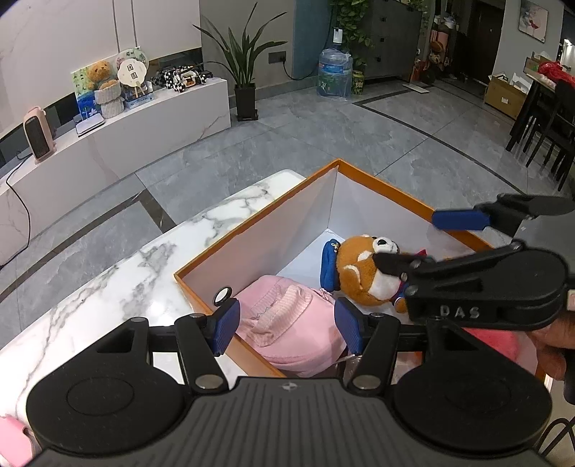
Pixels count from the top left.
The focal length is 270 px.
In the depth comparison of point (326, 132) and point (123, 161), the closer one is point (123, 161).
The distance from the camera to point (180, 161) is 1.22 m.
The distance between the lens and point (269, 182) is 0.43 m.
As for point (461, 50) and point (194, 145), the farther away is point (461, 50).
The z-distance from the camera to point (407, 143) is 1.41 m.
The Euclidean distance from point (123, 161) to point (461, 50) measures 5.80 m.
